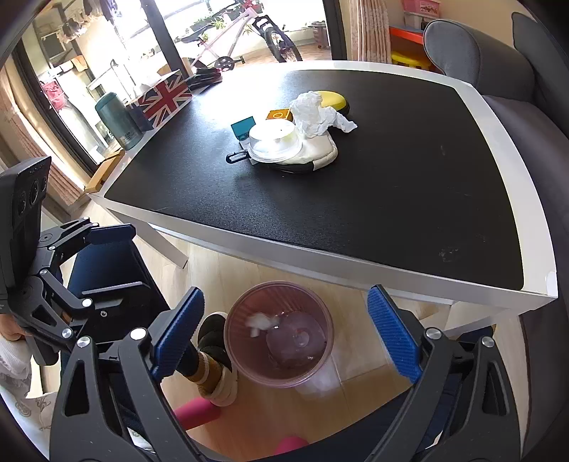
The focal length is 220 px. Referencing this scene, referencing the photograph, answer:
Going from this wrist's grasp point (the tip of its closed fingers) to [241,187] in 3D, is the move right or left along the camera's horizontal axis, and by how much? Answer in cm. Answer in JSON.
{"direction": "left", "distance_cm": 4.8}

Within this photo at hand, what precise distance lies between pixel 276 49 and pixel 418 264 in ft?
5.566

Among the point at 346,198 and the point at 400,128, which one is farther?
the point at 400,128

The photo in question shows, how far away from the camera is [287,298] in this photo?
0.489m

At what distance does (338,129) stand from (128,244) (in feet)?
1.162

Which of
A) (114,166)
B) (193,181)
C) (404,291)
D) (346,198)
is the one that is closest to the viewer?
(404,291)

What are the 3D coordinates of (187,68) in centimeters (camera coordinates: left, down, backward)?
(63.7, -106.3, -103.6)

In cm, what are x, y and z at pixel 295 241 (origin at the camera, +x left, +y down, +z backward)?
(-0.9, 0.9, -18.4)

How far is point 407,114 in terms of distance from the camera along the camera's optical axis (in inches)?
9.94

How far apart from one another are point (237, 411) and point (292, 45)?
2181mm

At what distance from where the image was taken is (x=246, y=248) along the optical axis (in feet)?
0.697

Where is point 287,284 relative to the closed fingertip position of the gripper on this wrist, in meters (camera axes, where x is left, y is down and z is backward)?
(-0.004, 0.070, -0.291)

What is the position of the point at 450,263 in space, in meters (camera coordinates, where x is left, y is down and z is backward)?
(-0.136, 0.027, -0.141)

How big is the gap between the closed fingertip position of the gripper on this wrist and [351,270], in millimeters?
72

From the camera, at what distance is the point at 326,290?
598mm

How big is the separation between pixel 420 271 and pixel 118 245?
14.85 inches

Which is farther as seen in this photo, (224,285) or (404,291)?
(224,285)

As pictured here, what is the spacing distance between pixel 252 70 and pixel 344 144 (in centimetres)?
47.3

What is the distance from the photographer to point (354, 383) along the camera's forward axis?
44.0cm

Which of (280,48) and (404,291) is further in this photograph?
(280,48)

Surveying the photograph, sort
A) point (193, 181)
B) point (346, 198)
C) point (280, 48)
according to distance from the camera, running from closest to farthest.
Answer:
point (346, 198)
point (193, 181)
point (280, 48)

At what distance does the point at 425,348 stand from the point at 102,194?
525mm

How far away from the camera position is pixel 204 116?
0.376 metres

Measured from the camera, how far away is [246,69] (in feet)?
1.700

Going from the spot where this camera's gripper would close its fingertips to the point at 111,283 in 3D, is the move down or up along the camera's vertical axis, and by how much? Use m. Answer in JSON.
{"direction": "down", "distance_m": 0.039}

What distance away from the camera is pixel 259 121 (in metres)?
0.293

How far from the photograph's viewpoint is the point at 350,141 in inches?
9.39
